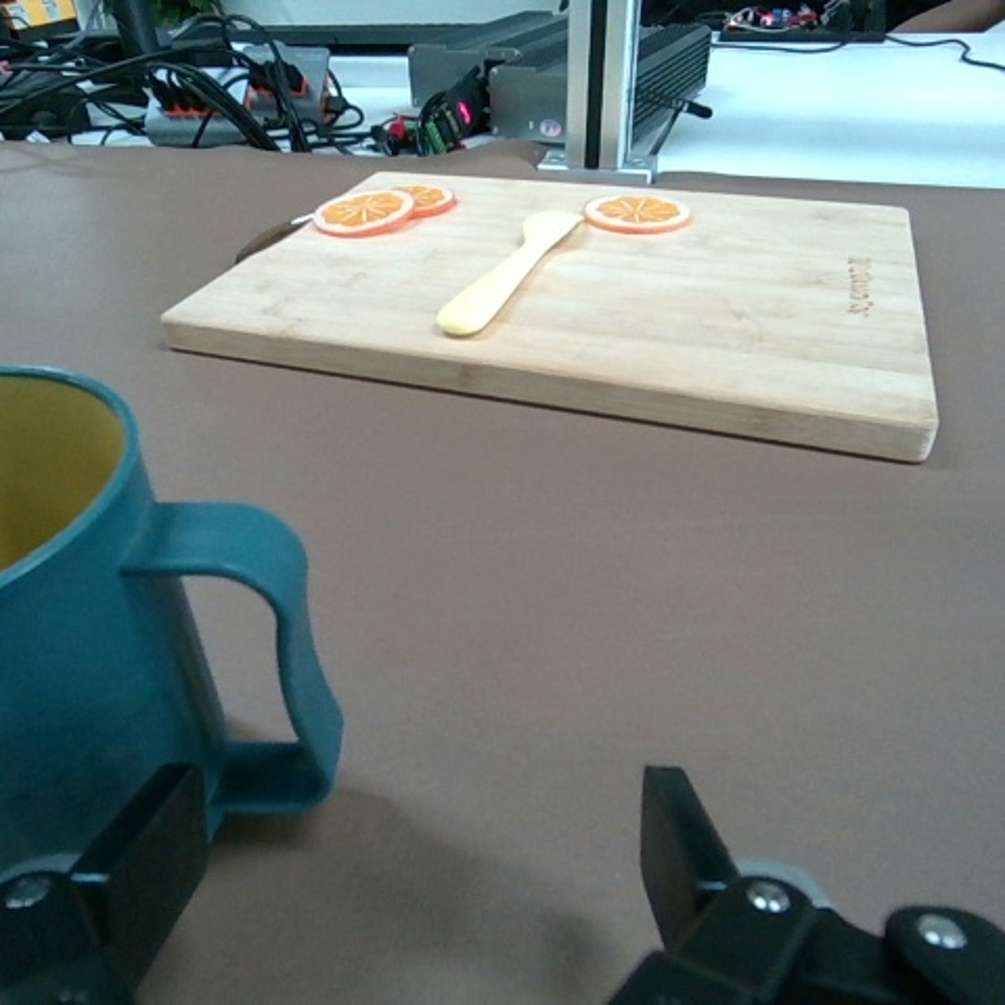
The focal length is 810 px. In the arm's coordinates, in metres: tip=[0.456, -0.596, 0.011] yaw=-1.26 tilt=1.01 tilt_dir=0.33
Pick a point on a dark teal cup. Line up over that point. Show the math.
Dark teal cup: at (3, 671)
Going straight down, the gripper lands at: (430, 874)
Error right in the picture ≈ -0.057 m
Error up in the picture ≈ -0.011 m (measured parallel to the ground, though from here the point appears above the landing spot)
Picture right, in the arm's axes = (cos(yaw), sin(yaw)) = (cos(-1.26), sin(-1.26)) = (0.306, -0.952)
Picture up, in the arm's axes = (-sin(yaw), cos(yaw)) = (0.952, 0.306)
Move = error right · picture right + error up · picture up = -0.057 · (0.306, -0.952) + (-0.011) · (0.952, 0.306) = (-0.028, 0.051) m
Goal = tip + move = (0.456, -0.596) + (-0.028, 0.051) = (0.428, -0.545) m
Length of the move = √((-0.028)² + 0.051²) = 0.058 m
Lined up before moving (within 0.02 m)? 0.058 ≥ 0.02, so no
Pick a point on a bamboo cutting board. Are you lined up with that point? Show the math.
Bamboo cutting board: at (767, 323)
Going straight down, the gripper lands at: (430, 874)
Error right in the picture ≈ 0.138 m
Error up in the picture ≈ 0.230 m
Picture right, in the arm's axes = (cos(yaw), sin(yaw)) = (cos(-1.26), sin(-1.26)) = (0.306, -0.952)
Picture up, in the arm's axes = (-sin(yaw), cos(yaw)) = (0.952, 0.306)
Move = error right · picture right + error up · picture up = 0.138 · (0.306, -0.952) + 0.230 · (0.952, 0.306) = (0.261, -0.061) m
Goal = tip + move = (0.456, -0.596) + (0.261, -0.061) = (0.717, -0.657) m
Length of the move = √(0.261² + (-0.061)²) = 0.268 m
Lined up (within 0.02 m)? 0.268 ≥ 0.02, so no
